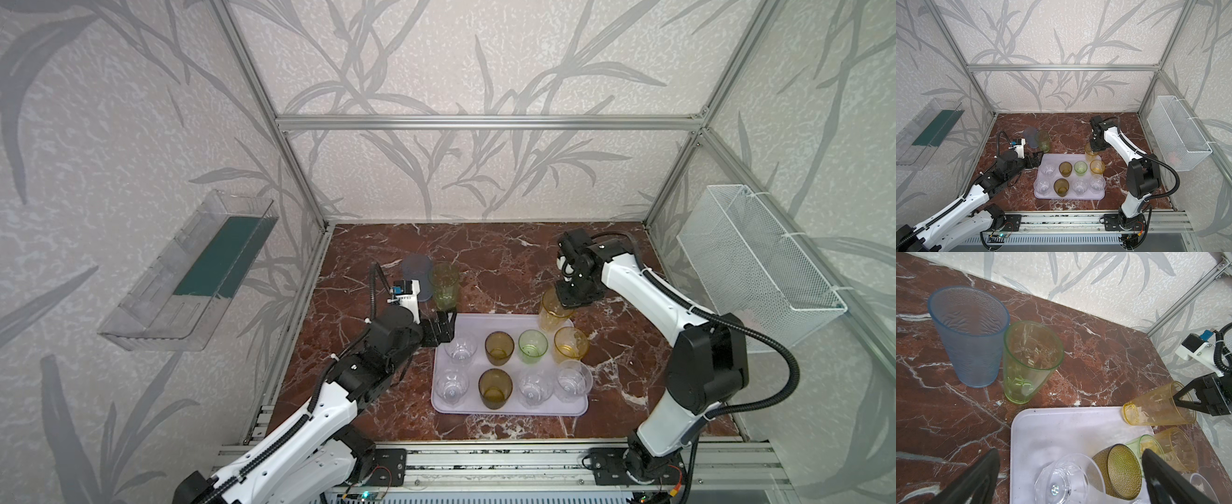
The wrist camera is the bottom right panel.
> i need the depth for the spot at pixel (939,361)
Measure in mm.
Approximately 270 millimeters
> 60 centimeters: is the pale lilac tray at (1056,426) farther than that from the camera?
No
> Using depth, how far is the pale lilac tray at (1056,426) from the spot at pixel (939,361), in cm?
Approximately 24.7 centimeters
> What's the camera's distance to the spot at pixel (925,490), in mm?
Approximately 191 millimeters
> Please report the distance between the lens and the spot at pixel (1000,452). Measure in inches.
Approximately 9.5 inches
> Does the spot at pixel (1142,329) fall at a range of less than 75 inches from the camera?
Yes
